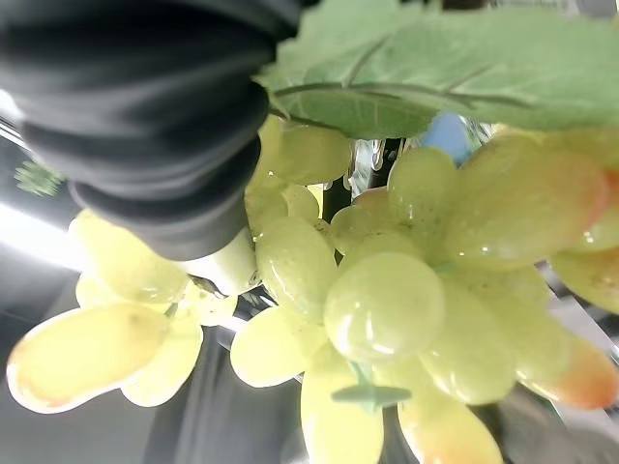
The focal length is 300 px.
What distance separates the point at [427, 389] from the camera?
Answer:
The point at [427, 389] sits about 8.8 cm away.
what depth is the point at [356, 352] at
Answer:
7.0 cm from the camera.
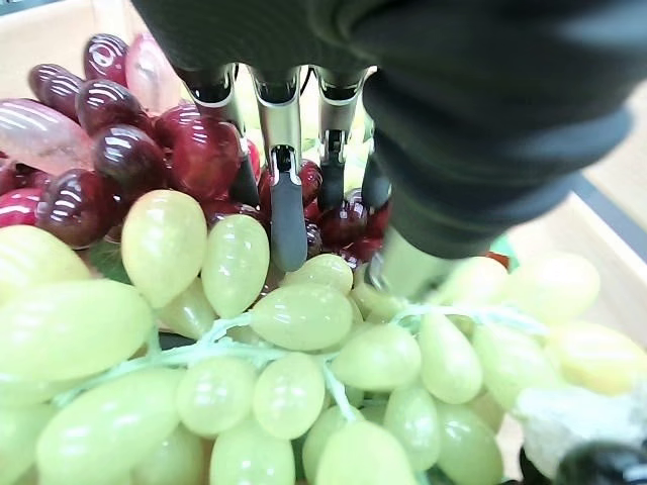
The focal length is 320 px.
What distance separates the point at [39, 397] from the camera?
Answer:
The point at [39, 397] sits about 8.4 cm away.
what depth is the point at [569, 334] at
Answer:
11.0 cm from the camera.
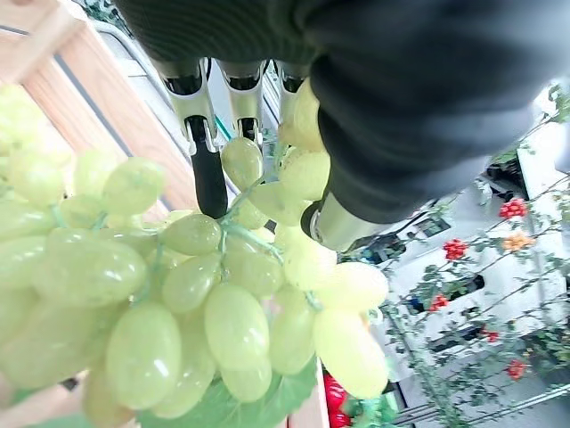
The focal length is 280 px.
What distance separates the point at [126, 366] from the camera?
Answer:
The point at [126, 366] sits about 9.3 cm away.
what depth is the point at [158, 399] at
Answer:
9.3 cm from the camera.
